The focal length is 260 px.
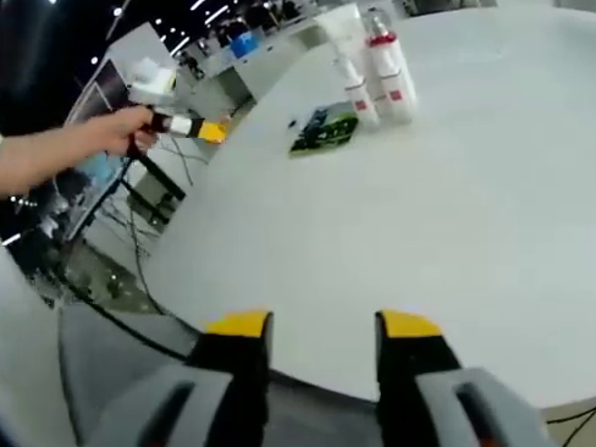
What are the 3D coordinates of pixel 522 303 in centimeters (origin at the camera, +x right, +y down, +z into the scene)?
(16.7, 6.8, 13.2)

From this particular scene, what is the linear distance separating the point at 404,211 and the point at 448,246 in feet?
0.202

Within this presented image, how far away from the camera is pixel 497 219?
18.1 centimetres

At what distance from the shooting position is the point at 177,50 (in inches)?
147.23

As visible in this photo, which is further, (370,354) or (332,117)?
(332,117)

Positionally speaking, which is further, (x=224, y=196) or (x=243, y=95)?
(x=243, y=95)

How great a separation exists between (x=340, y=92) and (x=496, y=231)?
0.446 m

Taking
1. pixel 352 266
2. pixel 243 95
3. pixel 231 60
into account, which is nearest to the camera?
pixel 352 266

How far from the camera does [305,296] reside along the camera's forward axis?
248 mm

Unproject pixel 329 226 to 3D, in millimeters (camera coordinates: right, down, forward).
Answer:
(35, 3, 287)

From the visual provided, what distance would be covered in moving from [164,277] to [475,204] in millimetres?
475

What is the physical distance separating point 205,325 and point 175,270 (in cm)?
15.5

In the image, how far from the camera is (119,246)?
58.31 inches

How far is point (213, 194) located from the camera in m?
0.496

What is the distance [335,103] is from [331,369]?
46.7 cm

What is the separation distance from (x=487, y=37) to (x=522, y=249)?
1.948 ft

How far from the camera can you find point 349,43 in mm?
281

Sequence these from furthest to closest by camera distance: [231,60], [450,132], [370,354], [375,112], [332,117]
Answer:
[231,60] > [332,117] > [375,112] > [450,132] > [370,354]

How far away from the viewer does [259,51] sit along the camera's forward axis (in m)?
2.395

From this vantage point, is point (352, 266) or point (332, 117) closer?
point (352, 266)

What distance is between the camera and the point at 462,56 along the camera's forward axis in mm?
365

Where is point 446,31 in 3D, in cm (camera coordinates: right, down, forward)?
(41.7, -54.5, 48.4)

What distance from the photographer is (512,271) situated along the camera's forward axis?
0.492ft
